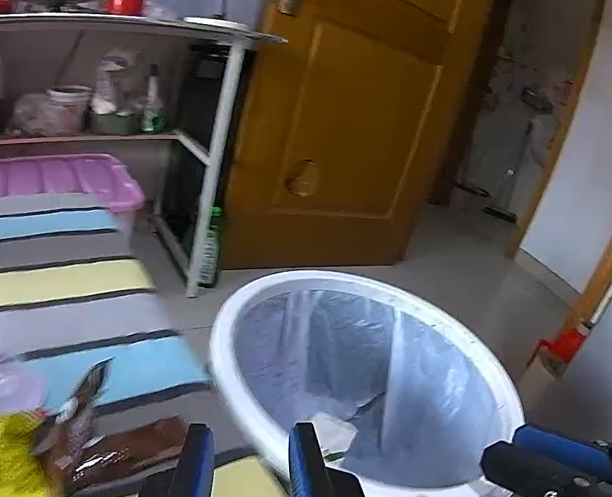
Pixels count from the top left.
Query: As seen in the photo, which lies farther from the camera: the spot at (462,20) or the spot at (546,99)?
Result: the spot at (546,99)
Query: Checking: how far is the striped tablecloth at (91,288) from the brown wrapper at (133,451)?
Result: approx. 156 millimeters
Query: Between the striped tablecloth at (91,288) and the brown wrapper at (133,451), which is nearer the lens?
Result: the brown wrapper
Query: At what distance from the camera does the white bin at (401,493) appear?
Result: approx. 199 millimeters
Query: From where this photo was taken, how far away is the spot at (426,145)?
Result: approx. 1547 millimeters
